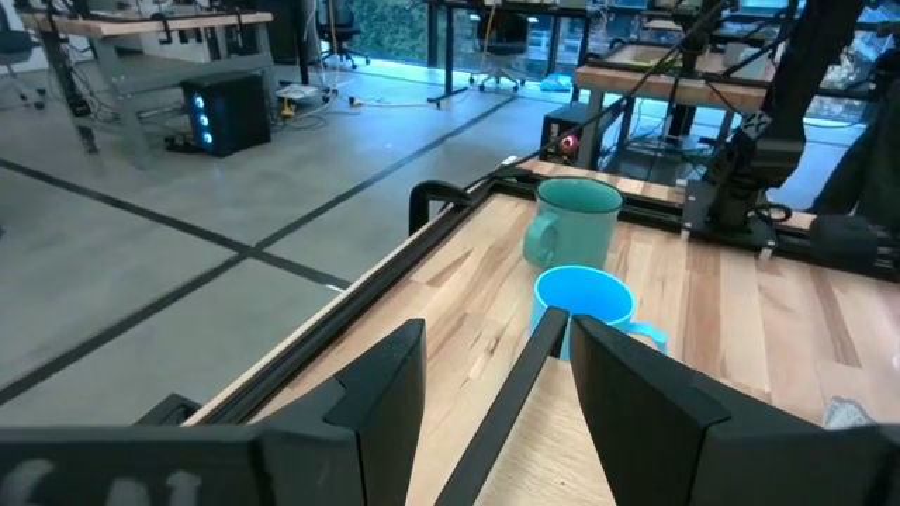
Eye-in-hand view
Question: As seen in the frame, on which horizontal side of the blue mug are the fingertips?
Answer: left

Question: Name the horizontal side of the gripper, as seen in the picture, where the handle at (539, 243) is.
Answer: right

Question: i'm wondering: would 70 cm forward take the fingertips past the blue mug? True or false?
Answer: true

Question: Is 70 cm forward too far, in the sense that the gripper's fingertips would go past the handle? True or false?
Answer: true

